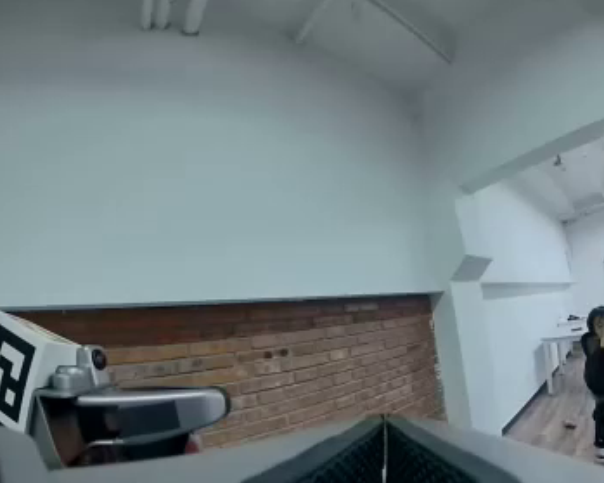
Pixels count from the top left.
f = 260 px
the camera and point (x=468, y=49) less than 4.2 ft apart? no
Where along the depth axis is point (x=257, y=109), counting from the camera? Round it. The distance from the camera to point (x=257, y=109) is 5 ft.
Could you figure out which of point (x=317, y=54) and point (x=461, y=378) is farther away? Measured from the camera, the farther of point (x=317, y=54) and point (x=461, y=378) is point (x=317, y=54).
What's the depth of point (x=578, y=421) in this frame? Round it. Point (x=578, y=421) appears at a camera distance of 4 ft.
